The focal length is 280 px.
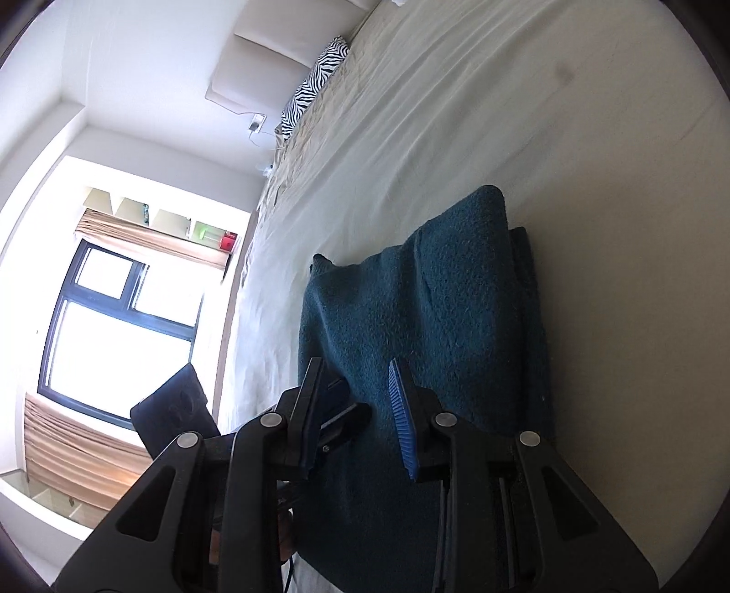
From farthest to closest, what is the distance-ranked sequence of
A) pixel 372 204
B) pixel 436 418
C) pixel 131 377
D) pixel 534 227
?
pixel 131 377 > pixel 372 204 > pixel 534 227 > pixel 436 418

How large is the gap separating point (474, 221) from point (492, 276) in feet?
0.12

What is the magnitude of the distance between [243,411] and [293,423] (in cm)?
59.6

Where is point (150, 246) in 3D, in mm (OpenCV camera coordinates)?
(-1798, -404, 1917)

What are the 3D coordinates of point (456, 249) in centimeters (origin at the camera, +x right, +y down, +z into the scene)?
(5.6, -2.5, 15.3)

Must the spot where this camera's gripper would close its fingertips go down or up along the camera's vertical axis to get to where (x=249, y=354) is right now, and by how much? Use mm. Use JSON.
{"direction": "down", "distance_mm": 110}

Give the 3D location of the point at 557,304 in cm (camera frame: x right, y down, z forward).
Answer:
(10.3, 0.6, 12.1)

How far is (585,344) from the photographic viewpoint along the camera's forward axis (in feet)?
0.34

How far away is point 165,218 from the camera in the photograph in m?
1.95

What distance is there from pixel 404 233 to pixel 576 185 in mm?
157

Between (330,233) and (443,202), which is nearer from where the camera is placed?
(443,202)

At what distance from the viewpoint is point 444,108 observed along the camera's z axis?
0.24 metres

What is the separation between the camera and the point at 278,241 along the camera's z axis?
679 mm

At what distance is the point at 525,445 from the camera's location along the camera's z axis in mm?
62

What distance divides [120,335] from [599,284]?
280.4 centimetres

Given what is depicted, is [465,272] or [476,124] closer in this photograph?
[465,272]

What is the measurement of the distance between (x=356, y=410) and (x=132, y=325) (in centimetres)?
261.8

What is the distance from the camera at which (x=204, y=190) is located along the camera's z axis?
1.73 meters

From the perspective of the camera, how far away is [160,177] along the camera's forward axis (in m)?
1.53

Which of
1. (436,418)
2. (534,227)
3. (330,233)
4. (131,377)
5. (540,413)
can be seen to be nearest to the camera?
(436,418)

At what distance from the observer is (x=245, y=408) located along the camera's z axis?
1.822ft

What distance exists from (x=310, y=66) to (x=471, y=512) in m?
1.69

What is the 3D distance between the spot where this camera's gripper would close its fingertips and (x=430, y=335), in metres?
0.05

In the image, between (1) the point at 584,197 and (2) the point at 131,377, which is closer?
(1) the point at 584,197

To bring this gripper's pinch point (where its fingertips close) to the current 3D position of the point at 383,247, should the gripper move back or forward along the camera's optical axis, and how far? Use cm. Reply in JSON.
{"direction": "forward", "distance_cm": 14.8}

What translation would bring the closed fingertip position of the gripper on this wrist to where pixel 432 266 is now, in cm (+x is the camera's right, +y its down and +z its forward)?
(4.3, -5.3, 3.8)

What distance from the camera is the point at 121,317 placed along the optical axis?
6.025ft
